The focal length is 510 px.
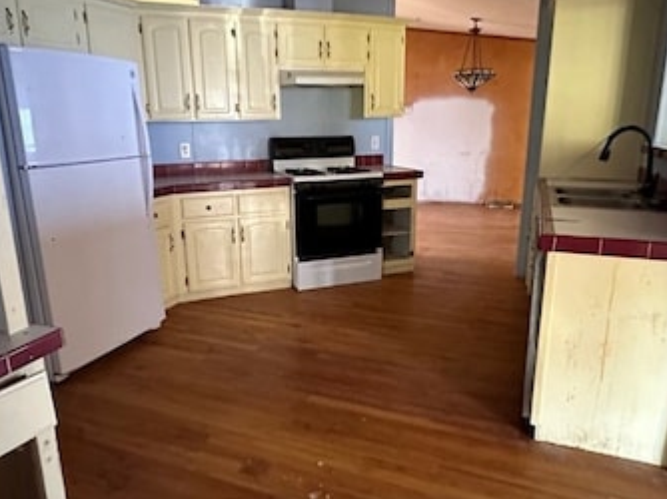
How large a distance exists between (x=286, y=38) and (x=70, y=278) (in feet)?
7.92

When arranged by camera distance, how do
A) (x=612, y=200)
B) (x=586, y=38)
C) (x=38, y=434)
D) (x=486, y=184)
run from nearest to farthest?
(x=38, y=434) → (x=612, y=200) → (x=586, y=38) → (x=486, y=184)

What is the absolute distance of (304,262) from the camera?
4042mm

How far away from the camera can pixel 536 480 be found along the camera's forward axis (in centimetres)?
201

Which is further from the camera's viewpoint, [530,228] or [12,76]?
[530,228]

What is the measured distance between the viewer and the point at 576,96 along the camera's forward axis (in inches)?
146

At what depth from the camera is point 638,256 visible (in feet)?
6.40

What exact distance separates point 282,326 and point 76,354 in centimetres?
126

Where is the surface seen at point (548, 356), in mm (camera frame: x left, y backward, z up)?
(-889, -2154, -444)

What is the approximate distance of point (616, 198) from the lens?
308cm

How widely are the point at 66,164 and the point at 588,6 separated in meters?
3.47

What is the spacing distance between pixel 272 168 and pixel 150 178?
56.1 inches

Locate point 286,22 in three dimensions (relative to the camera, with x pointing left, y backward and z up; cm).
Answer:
(37, -386, 173)

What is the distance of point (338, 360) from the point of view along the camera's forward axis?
2.95 metres

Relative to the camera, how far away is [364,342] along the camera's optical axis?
125 inches

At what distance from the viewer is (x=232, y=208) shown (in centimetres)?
379

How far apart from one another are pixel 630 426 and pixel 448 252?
10.3 ft

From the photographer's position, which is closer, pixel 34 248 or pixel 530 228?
pixel 34 248

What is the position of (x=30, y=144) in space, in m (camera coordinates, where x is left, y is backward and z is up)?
(1.42, -2.33, 0.49)

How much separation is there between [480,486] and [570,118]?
2827mm

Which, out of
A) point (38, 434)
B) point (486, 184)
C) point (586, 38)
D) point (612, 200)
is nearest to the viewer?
point (38, 434)

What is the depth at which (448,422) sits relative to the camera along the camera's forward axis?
2370 mm

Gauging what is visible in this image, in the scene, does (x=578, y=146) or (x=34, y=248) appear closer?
(x=34, y=248)
